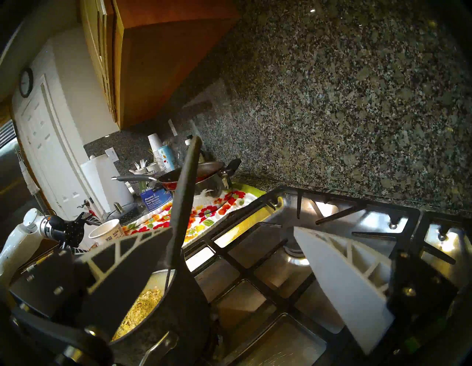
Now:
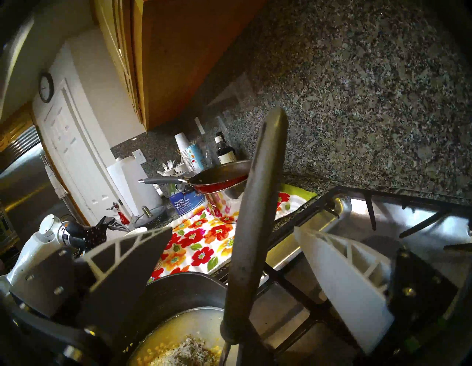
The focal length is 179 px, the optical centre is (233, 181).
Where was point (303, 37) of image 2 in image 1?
[257, 62]
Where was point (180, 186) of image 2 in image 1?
[151, 184]
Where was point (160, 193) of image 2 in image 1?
[132, 192]
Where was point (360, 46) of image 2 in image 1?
[300, 73]
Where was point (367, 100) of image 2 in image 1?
[304, 117]
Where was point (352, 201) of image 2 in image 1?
[291, 198]
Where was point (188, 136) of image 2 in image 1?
[161, 137]
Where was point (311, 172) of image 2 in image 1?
[265, 175]
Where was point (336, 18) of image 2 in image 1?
[283, 47]
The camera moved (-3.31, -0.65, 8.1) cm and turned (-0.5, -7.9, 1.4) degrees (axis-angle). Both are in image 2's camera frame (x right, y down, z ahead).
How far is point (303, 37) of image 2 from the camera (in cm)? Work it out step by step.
Same point in image 1: (257, 62)
Lens distortion: too large to triangulate
Depth by eye ≈ 32.1 cm
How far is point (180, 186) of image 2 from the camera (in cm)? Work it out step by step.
Same point in image 1: (151, 184)
Lens distortion: small
With the camera's turn undone = (151, 184) rotated by (0.5, 7.9, -1.4) degrees = (179, 184)
Shift in y = 184 - 186 = -2 px, too small to triangulate
Depth by eye ≈ 72.1 cm
